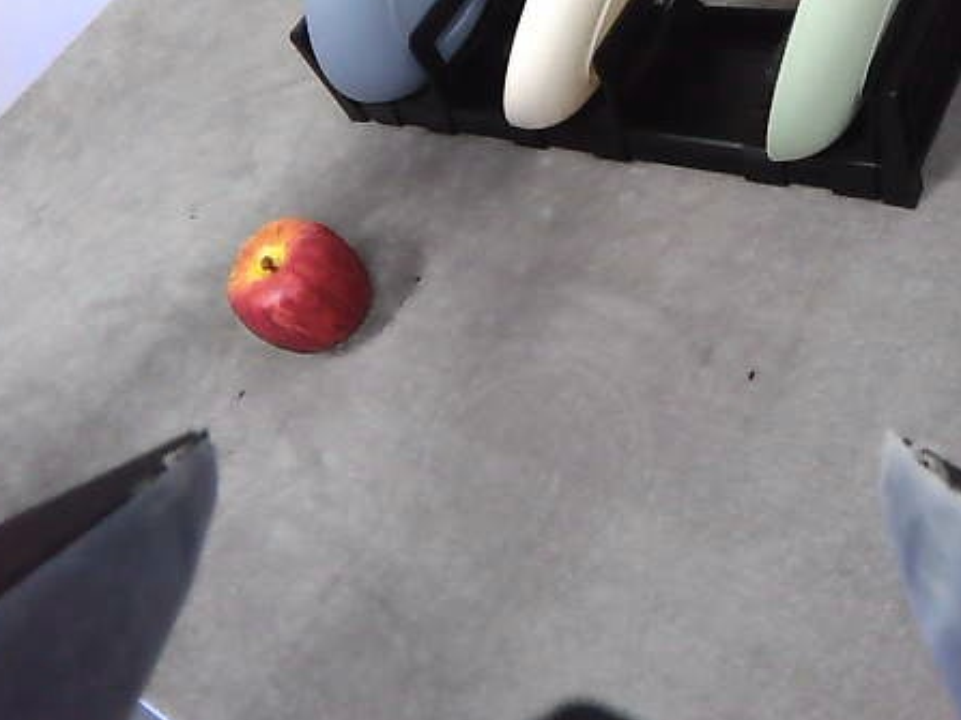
> Relative to the gripper, how far over to the left or right is the apple?
14.3 centimeters to the left
> Along the direction of approach, how far does the apple lie ahead of the tips?
36.0 centimeters
